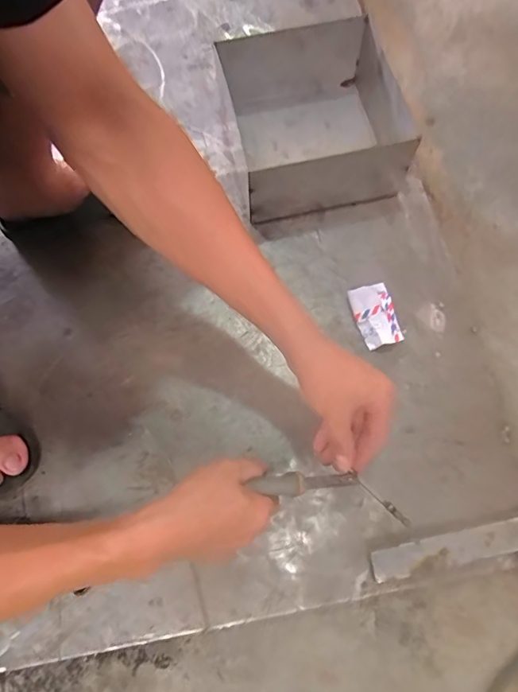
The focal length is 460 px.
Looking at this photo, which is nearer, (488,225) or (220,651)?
(220,651)

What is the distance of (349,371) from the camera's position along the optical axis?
0.405 metres

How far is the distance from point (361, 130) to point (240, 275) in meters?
0.380

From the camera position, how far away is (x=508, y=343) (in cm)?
59.2

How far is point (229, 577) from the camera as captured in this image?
472 mm

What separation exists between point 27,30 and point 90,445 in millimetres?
397

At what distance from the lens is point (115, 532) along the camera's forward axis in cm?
32.0

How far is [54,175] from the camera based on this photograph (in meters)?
0.538

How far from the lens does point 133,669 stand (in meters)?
0.484

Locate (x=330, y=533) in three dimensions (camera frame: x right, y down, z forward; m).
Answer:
(0.075, 0.196, 0.485)

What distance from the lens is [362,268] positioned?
1.897ft

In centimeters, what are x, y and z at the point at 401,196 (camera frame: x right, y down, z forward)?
(18.9, -19.8, 61.5)

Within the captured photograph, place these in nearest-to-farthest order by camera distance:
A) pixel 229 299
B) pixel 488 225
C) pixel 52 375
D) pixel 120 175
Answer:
pixel 120 175, pixel 229 299, pixel 52 375, pixel 488 225

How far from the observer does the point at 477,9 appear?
0.743 meters

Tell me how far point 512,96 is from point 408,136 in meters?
0.324

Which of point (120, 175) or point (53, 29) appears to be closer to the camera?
point (53, 29)

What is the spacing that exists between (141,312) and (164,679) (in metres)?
0.400

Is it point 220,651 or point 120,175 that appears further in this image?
point 220,651

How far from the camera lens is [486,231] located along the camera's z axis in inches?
24.85

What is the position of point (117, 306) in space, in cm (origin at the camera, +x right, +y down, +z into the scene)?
(-17.4, -4.8, 57.2)

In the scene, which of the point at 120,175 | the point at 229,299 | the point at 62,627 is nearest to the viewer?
the point at 120,175

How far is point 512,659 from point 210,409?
40.8 cm

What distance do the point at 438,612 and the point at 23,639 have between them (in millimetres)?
429
